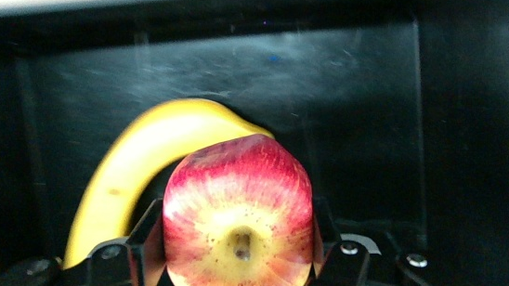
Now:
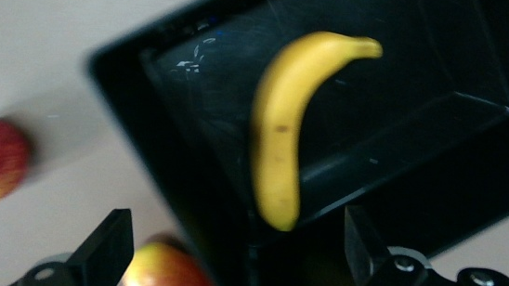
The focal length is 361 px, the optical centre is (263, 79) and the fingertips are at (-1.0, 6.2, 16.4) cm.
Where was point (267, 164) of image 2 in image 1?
[87, 224]
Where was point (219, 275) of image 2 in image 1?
out of view
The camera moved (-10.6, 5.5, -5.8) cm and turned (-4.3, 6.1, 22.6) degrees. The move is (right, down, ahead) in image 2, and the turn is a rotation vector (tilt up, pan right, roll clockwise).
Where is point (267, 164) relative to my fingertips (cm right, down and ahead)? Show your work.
Match in image 1: (87, 224)
Lens distortion: small
Corrected for the turn = (87, 224) rotated by (4.3, -6.1, -22.6) degrees = (112, 264)
Parallax in x = 112 - 267 = -155 px
Pixels from centre = 112 - 263 = -151 px
Depth = (focal length · move right - pixels from centre · move ahead) / parallax = (361 · (-10.6) - (-151) · (-5.8)) / (-155) = (-3826.6 - 875.8) / (-155) = -4702.4 / (-155) = 30.3 cm
Right of the camera = (x - centre x) · depth / focal length = (267 - 263) · 30.3 / 361 = 0.3 cm
Down from the camera = (y - centre y) · depth / focal length = (164 - 79) · 30.3 / 361 = 7.1 cm
Offset = (right, down, depth) - fingertips = (0.3, 7.1, 30.3) - (-1.0, 6.2, 16.4) = (1.3, 0.9, 13.9) cm
Between the fingers? no
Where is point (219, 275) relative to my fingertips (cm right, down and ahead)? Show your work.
Match in image 1: out of view, so can't triangulate
Depth ≈ 25.0 cm
Right of the camera = (x - centre x) · depth / focal length = (219 - 263) · 25.0 / 361 = -3.0 cm
Down from the camera = (y - centre y) · depth / focal length = (275 - 79) · 25.0 / 361 = 13.6 cm
Offset = (right, down, depth) - fingertips = (-3.0, 13.6, 25.0) - (-1.0, 6.2, 16.4) = (-2.0, 7.4, 8.6) cm
Between the fingers? no
